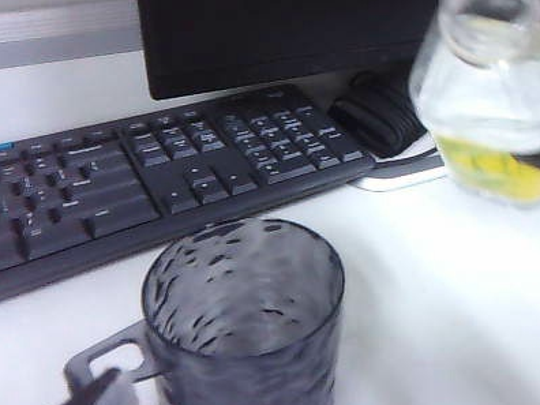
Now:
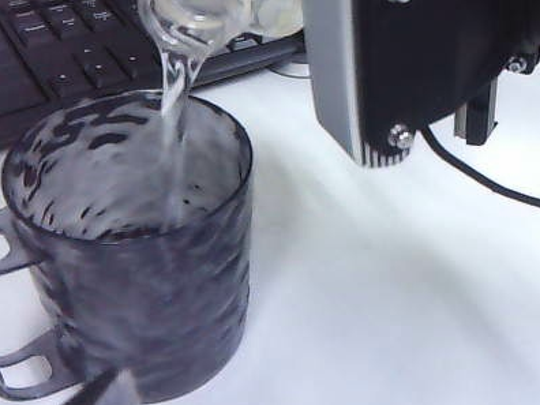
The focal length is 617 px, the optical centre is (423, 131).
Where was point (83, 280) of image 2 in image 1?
[199, 389]
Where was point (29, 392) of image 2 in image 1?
out of view
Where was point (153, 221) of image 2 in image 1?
[253, 330]
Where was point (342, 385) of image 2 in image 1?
out of view
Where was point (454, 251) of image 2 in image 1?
[523, 369]
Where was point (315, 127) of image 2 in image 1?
[391, 240]
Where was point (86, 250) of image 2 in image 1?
[204, 363]
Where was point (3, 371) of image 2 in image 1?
out of view
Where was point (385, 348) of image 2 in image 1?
out of view
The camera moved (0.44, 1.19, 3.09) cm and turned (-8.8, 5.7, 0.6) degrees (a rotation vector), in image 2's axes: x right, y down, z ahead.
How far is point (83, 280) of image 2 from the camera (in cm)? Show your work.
In image 1: (199, 389)
Lens distortion: small
Corrected for the turn = (199, 389) rotated by (8.8, -5.7, -0.6) degrees = (143, 294)
Shift in x = 143 − 83 = 60 px
Pixels from centre = 143 − 423 = -280 px
Depth = (focal length × move right − pixels from centre × move ahead) / shift = (617 × 0.44 − (-280) × 3.09) / 60 = (271.48 − (-865.2)) / 60 = 1136.68 / 60 = 18.9 cm
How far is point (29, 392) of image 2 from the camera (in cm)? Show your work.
In image 1: out of view, so can't triangulate
Depth ≈ 22.9 cm
